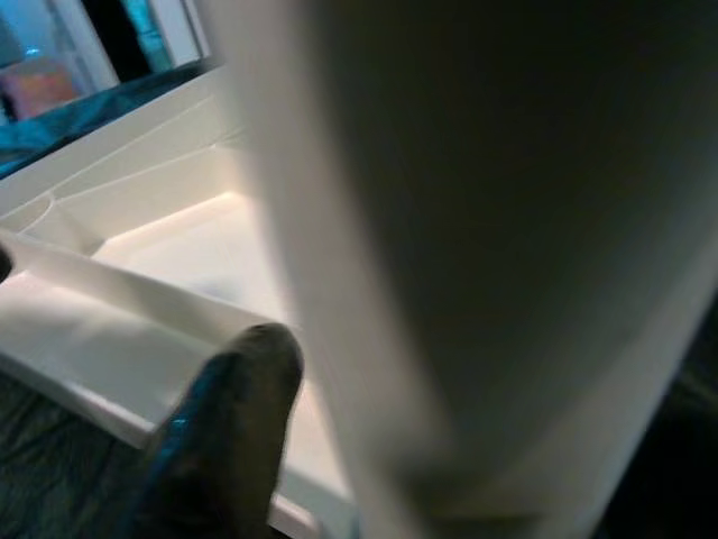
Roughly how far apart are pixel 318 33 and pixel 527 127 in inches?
1.56

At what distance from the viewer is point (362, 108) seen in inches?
3.19

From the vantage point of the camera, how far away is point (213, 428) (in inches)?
2.57

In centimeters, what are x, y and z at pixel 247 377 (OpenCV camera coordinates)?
(-1.8, 1.8, 7.1)

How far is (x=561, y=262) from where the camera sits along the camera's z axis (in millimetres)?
89

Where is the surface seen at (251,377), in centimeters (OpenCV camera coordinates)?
(-1.7, 1.8, 7.2)

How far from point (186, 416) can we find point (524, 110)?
0.068 meters

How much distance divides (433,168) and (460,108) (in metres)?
0.011

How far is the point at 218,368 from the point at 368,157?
0.045m

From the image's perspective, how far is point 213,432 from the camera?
0.065 m

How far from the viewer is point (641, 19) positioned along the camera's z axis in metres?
0.073

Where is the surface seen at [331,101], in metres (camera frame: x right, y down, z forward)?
(-0.005, -0.031, 0.087)

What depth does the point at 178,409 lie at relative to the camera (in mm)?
65

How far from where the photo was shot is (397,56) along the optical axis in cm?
7.4

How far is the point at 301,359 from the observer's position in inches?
3.25

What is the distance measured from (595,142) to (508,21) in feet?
0.097

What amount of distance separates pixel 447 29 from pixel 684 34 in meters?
0.042

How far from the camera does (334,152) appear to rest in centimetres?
8.8
